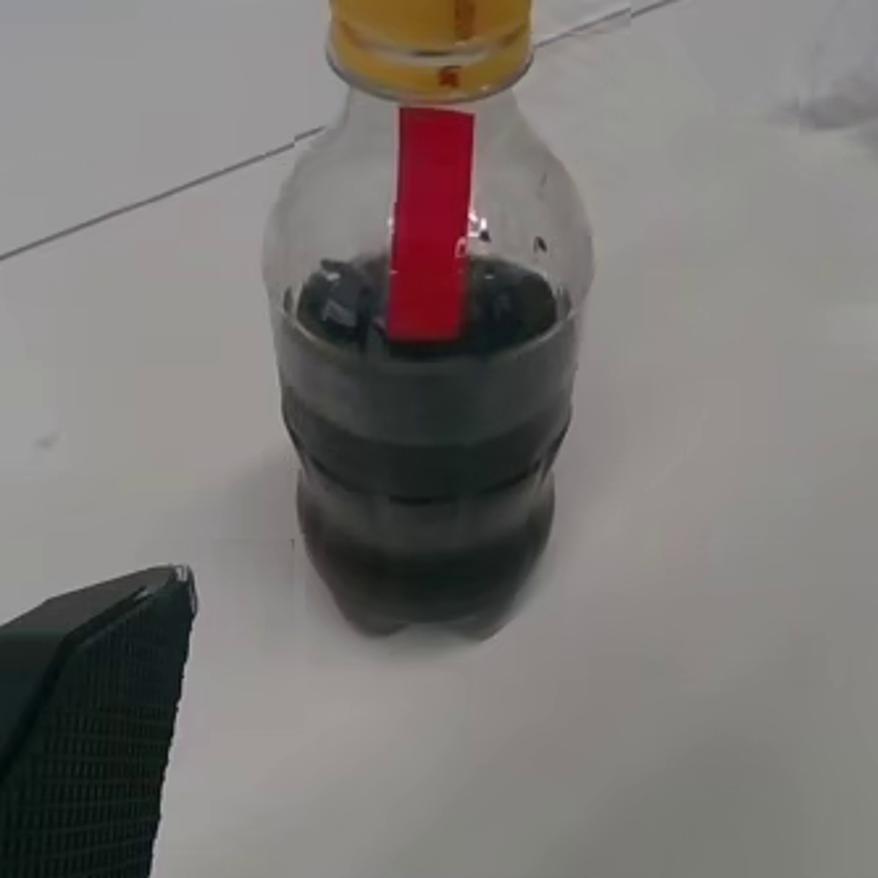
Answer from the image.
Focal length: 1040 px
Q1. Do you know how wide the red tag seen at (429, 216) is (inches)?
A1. 0.5 inches, roughly.

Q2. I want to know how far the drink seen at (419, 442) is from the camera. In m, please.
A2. The camera is 0.189 metres from the drink seen at (419, 442).

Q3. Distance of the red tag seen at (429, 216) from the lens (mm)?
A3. About 156 millimetres from the camera.

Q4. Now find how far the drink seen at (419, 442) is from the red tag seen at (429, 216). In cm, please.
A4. It's about 4.6 centimetres.

